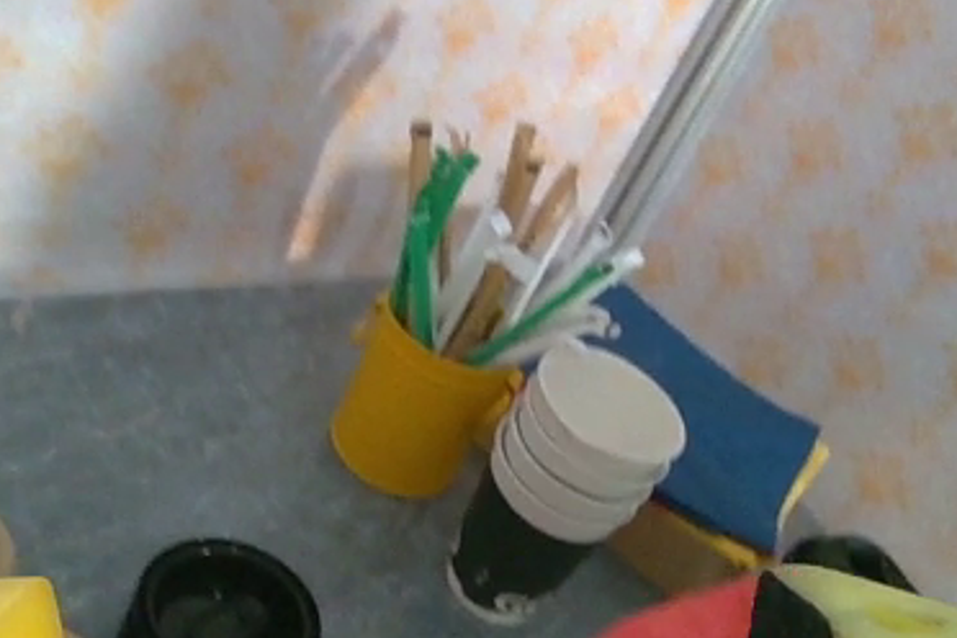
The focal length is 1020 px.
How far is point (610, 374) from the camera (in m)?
0.57
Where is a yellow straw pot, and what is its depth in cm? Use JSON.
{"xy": [415, 407], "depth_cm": 62.8}
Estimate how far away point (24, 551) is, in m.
0.53
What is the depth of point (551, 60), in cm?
85.2
